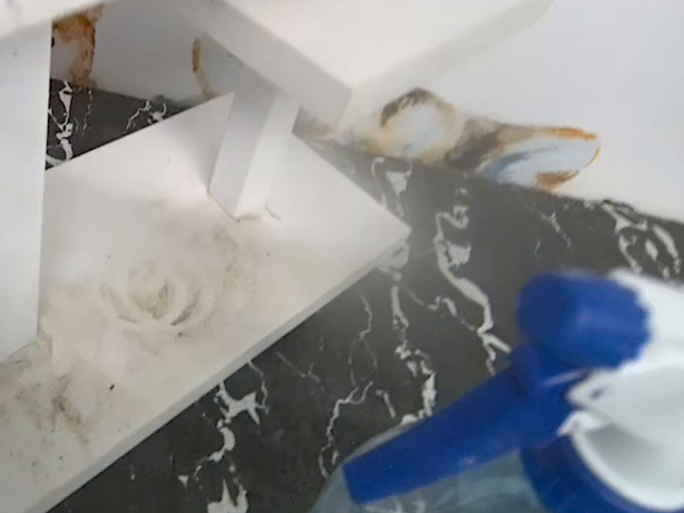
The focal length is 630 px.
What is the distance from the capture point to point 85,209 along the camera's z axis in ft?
1.057

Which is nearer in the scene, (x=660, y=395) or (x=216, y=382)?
(x=660, y=395)

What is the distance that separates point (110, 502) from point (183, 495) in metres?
0.031

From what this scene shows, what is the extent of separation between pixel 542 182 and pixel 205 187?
11.08 inches

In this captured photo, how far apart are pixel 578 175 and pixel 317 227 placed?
24.5cm

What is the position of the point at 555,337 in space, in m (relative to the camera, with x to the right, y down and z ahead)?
(0.032, 0.012, 0.125)

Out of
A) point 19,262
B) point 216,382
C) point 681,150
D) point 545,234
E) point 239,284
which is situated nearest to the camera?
point 19,262

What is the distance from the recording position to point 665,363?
0.136 m

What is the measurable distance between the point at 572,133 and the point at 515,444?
40.5 cm

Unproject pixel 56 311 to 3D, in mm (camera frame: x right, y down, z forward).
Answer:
(-133, 26, 277)

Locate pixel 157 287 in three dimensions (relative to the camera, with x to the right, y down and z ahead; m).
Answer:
(-0.092, 0.016, 0.310)

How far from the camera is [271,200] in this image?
38.1cm

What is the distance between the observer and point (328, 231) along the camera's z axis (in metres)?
0.383

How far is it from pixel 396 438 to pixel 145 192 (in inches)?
9.20

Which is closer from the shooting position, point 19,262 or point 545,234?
point 19,262

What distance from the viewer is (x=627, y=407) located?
14.5 cm

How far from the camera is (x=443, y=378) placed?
1.198 feet

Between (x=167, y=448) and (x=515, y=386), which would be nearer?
(x=515, y=386)

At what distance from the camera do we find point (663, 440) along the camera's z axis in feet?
0.521

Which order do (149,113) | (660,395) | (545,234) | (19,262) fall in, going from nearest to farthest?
1. (660,395)
2. (19,262)
3. (149,113)
4. (545,234)

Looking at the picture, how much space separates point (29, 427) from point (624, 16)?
0.421m

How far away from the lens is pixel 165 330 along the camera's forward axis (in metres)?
0.296

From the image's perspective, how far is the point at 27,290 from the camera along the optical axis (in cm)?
23.7
